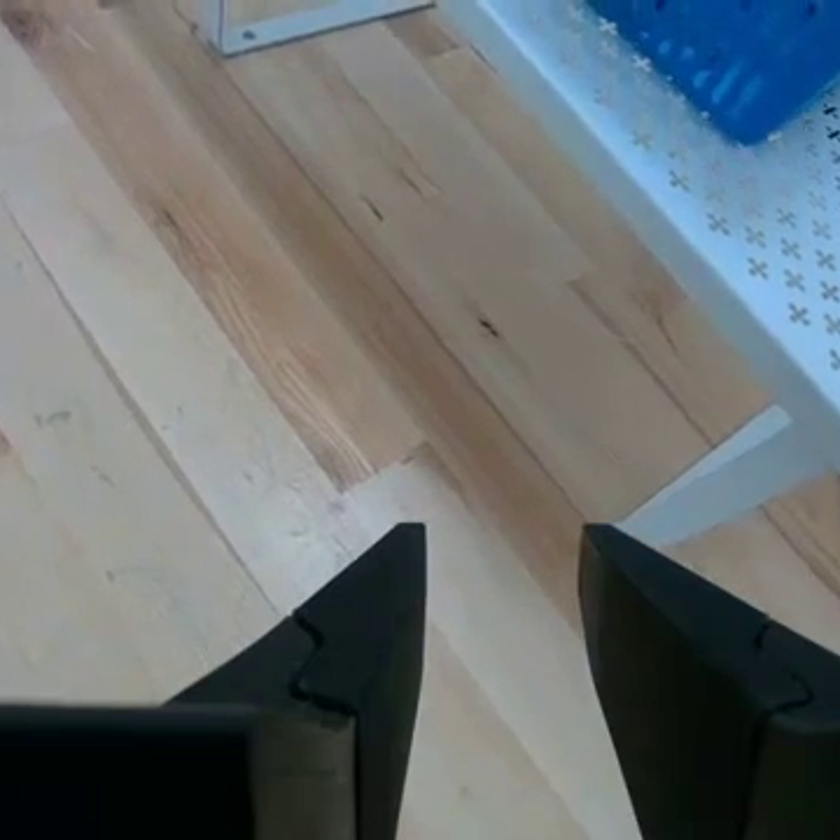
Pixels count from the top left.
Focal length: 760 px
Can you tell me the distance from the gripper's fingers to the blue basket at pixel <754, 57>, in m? 0.168 m.
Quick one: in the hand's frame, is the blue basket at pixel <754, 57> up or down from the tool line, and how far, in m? Up by 0.077 m.
